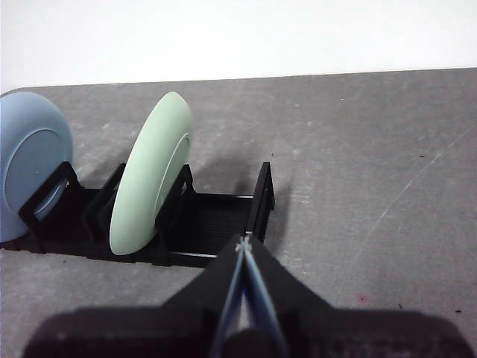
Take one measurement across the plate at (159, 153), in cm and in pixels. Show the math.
Actual size: about 18.0 cm
Edge pixels: (116, 253), (183, 98)
Size in pixels = sqrt((183 - 116)^2 + (253 - 98)^2) = 169 px
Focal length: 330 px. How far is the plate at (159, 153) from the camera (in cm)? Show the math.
Distance from the camera = focal length * actual size / size in pixels = 330 * 18.0 / 169 = 35.1 cm
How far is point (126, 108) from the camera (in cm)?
76.4
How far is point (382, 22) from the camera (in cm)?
67.3
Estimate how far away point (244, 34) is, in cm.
74.2
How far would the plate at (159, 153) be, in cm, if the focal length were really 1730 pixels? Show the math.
Distance from the camera = focal length * actual size / size in pixels = 1730 * 18.0 / 169 = 184.3 cm
